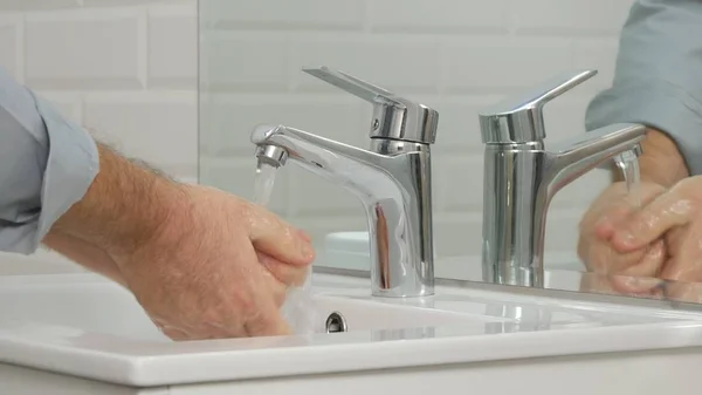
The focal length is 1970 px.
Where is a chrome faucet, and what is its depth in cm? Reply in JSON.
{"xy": [376, 179], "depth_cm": 147.2}
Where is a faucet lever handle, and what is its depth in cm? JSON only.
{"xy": [386, 108], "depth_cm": 146.8}
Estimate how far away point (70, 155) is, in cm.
124.1
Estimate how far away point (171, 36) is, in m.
1.932
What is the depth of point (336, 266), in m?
1.742
